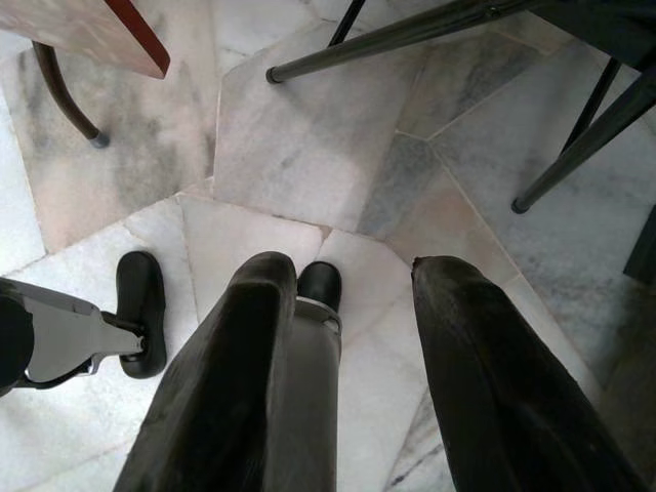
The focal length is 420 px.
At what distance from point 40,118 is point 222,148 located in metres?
0.298

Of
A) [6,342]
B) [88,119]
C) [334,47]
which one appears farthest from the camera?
[88,119]

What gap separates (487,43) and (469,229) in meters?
0.295

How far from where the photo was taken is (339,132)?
65.1 cm

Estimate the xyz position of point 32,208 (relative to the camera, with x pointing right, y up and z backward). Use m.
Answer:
(-0.473, 0.055, -0.656)

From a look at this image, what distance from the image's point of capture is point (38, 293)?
37.7 centimetres

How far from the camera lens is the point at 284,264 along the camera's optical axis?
9.3 centimetres

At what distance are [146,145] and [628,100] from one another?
624 mm

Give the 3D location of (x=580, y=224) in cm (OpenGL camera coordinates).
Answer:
(39.7, 2.8, -64.4)

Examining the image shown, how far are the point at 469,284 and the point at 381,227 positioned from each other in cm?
57.5

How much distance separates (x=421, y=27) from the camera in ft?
1.098

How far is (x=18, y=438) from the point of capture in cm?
65.9

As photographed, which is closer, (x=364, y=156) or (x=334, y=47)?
(x=334, y=47)

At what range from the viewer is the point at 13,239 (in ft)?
2.153

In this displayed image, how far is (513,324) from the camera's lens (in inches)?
2.60

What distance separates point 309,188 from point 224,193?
5.25 inches

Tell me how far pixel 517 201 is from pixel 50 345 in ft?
2.027

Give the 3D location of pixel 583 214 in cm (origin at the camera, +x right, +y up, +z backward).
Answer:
(40.2, 4.5, -64.4)

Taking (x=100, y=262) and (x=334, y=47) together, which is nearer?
(x=334, y=47)

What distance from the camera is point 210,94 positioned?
2.147 feet

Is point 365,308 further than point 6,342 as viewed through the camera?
Yes

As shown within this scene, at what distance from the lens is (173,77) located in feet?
2.149

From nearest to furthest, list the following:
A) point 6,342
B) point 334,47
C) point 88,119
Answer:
point 6,342 < point 334,47 < point 88,119
